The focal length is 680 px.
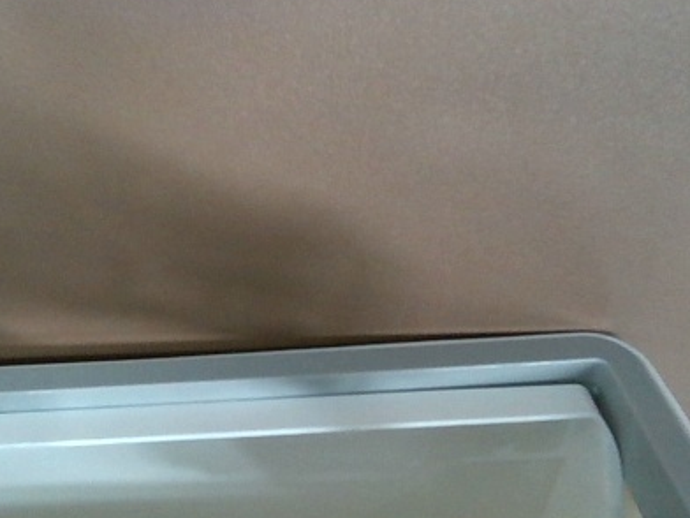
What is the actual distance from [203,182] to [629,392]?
123 mm

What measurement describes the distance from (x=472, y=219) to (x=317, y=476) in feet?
0.28

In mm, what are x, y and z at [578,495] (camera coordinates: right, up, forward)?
(68, -69, 196)

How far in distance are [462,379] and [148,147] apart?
4.02 inches

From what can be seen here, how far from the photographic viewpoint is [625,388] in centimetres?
18.2

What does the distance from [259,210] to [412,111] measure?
0.144 ft

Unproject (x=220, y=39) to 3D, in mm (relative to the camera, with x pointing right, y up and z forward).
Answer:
(-26, 45, 145)

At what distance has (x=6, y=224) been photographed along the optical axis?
0.551 ft

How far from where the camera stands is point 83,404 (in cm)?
18.2

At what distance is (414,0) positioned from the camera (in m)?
0.14

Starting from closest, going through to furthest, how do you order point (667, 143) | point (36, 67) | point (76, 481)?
point (36, 67) < point (667, 143) < point (76, 481)

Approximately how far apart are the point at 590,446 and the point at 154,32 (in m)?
0.15

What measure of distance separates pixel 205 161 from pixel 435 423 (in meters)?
0.09

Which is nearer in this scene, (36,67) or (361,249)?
(36,67)

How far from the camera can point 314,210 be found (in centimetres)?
17.1

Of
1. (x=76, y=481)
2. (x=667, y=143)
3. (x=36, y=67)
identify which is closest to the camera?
(x=36, y=67)

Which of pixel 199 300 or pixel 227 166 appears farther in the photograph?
pixel 199 300

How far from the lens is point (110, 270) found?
7.03 inches

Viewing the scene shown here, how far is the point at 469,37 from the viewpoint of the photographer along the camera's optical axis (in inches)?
5.86

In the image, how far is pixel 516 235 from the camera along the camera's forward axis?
0.18 metres

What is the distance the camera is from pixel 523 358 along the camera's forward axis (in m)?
0.19

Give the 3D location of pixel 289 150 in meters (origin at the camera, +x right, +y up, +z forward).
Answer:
(-0.013, 0.025, 0.161)
